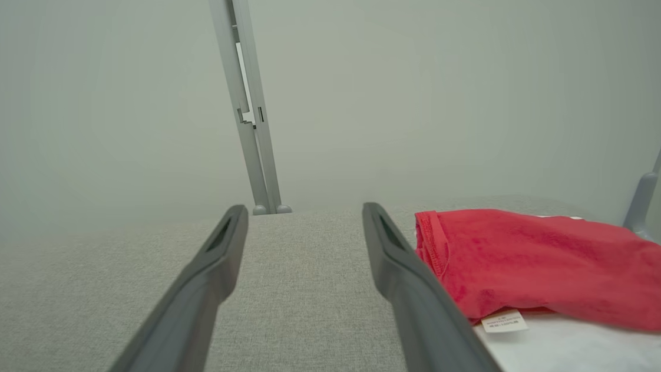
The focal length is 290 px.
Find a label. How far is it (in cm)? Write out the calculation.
Location: (502, 322)
Endpoints: (483, 324), (523, 319)
Apparent size = sqrt((523 - 483)^2 + (324 - 319)^2) = 40 px
Real size: about 2.6 cm
Depth = focal length * real size / apparent size = 290 * 2.6 / 40 = 18.9 cm
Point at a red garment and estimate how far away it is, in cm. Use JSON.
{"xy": [570, 266], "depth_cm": 22.5}
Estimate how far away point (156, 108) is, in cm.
72.6
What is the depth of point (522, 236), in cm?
25.4
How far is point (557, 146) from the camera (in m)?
0.667
